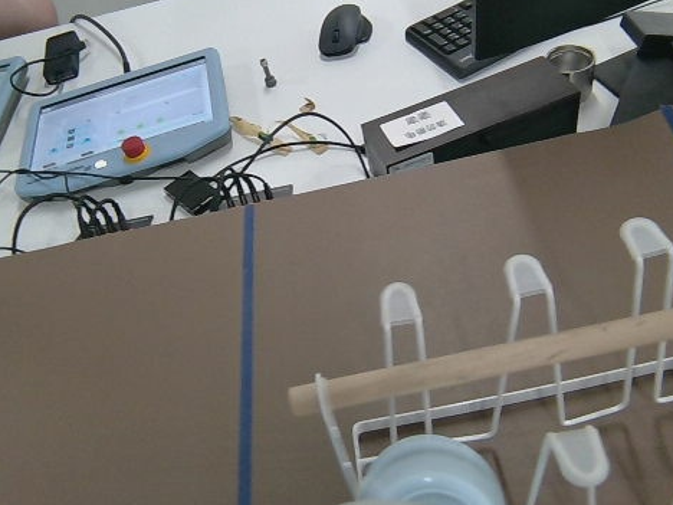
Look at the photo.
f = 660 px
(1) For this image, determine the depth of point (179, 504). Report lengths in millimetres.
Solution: 467 mm
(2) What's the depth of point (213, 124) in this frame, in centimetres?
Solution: 86.5 cm
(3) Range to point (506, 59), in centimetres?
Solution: 87.6 cm
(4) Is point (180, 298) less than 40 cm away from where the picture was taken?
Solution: no
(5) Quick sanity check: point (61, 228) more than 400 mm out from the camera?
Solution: yes
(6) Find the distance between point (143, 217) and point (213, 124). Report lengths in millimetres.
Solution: 158 mm
